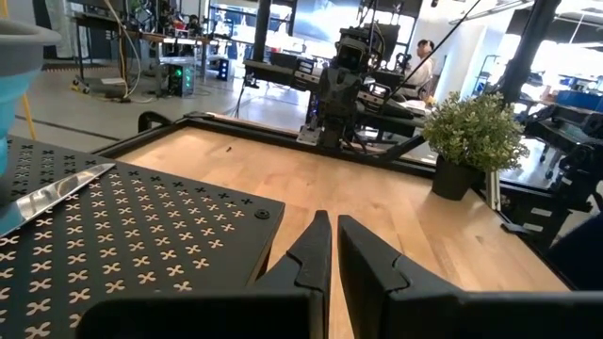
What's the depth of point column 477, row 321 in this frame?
3.6 centimeters from the camera.
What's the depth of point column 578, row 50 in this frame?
411.6 centimeters from the camera.
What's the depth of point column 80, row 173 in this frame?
18.9 centimeters from the camera.
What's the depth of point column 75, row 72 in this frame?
492.6 centimeters from the camera.
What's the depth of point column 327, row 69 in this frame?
54.2 centimeters from the camera.
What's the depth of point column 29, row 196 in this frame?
15.7 centimeters from the camera.
